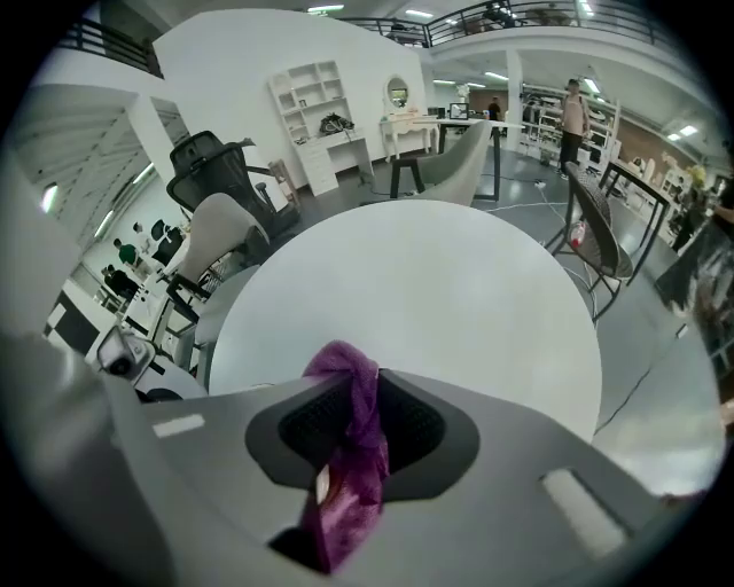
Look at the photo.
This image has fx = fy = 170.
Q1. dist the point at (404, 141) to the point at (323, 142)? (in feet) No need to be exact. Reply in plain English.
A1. Between the point at (404, 141) and the point at (323, 142), the distance is 6ft.

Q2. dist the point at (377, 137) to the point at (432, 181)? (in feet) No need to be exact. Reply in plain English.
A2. Between the point at (377, 137) and the point at (432, 181), the distance is 10ft.

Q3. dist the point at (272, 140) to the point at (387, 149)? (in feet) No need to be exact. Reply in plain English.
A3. Between the point at (272, 140) and the point at (387, 149), the distance is 6ft.

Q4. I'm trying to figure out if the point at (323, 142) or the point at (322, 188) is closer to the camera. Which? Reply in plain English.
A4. In this photo, of the point at (323, 142) and the point at (322, 188), the one closer to the camera is the point at (323, 142).

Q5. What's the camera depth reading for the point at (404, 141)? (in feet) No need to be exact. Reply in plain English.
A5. The point at (404, 141) lies at roughly 9ft from the camera.

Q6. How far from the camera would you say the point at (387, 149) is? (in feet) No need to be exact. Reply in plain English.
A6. The camera depth at the point at (387, 149) is 9ft.

